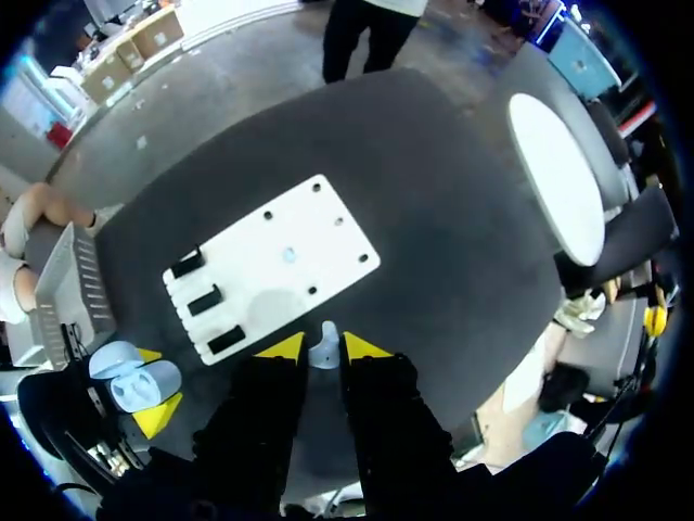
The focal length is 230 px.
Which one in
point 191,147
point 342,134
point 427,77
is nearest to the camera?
point 342,134

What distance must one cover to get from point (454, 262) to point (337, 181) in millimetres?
218

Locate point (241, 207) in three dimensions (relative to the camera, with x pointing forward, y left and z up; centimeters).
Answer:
(32.0, 13.7, 6.7)

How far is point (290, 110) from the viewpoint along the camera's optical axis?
35.6 centimetres

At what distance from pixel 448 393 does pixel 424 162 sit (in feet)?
1.269

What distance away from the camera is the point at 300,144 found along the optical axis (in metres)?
0.343

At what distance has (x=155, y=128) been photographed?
1159 mm

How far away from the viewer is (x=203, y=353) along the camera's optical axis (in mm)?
275

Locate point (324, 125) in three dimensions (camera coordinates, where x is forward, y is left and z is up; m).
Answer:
(0.352, 0.014, 0.219)

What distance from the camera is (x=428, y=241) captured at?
32.4 centimetres

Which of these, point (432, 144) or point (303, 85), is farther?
point (303, 85)

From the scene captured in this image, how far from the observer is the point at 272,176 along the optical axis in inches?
13.03

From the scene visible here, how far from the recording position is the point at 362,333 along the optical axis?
29.8 centimetres

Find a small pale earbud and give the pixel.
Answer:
[324,347]

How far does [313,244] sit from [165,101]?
6.818 ft

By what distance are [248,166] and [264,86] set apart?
1.407m

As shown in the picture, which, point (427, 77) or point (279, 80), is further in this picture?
point (279, 80)

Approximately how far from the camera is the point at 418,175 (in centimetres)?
34.3
